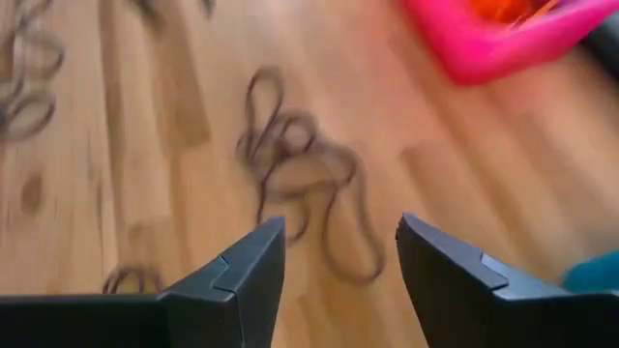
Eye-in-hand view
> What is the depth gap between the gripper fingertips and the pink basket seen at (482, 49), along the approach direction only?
roughly 132 millimeters
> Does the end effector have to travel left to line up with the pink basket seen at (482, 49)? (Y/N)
N
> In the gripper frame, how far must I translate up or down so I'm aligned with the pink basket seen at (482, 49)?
up by 61 millimeters
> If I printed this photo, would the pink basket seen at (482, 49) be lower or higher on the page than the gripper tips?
higher
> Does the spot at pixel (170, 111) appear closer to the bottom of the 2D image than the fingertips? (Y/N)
N
